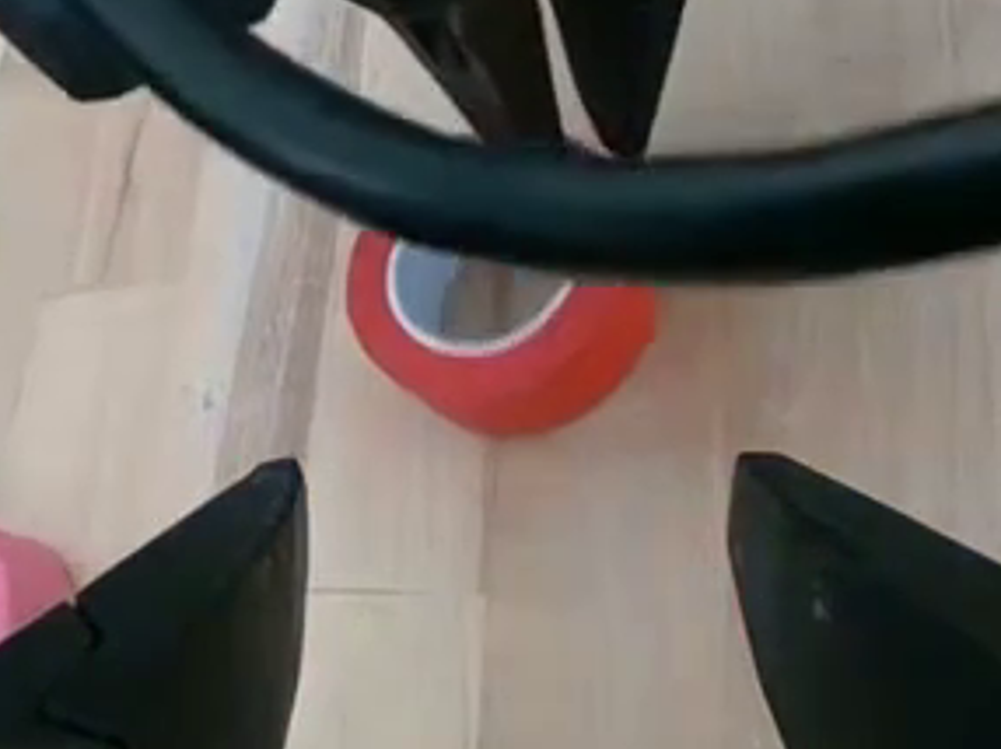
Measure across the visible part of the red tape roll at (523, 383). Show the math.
Actual size ~ 5.8 cm
Opposite edges: (352, 317), (627, 374)
Size in the image = sqrt((627 - 352)**2 + (374 - 317)**2) = 281 px
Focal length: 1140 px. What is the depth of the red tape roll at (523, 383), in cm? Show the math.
Depth = focal length * actual size / size in the image = 1140 * 5.8 / 281 = 23.5 cm
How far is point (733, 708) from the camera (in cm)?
19.7
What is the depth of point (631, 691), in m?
0.206
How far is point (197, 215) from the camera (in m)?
0.304
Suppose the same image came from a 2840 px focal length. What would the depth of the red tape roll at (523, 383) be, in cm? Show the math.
Depth = focal length * actual size / size in the image = 2840 * 5.8 / 281 = 58.6 cm
